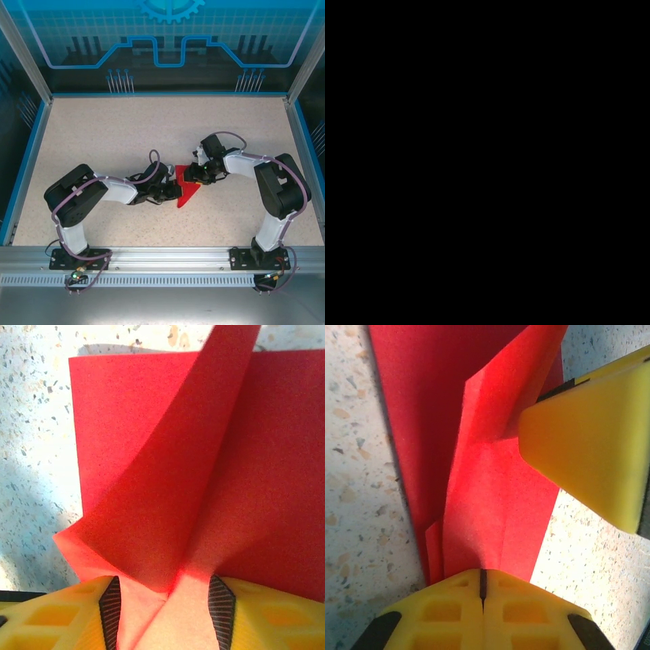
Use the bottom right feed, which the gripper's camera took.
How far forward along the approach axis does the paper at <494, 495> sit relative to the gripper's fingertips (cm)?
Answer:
1.5
